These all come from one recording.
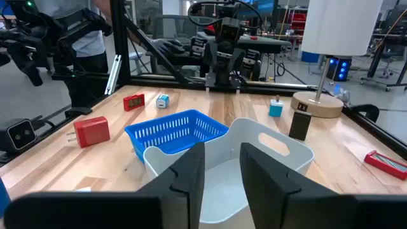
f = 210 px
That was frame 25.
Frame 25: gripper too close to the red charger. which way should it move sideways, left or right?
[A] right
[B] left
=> [B] left
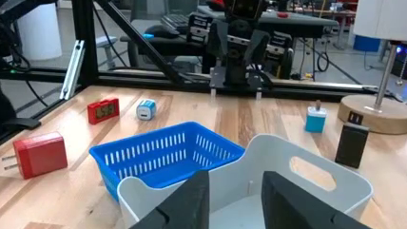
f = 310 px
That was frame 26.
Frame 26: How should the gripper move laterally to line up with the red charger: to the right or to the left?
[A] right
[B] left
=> [B] left
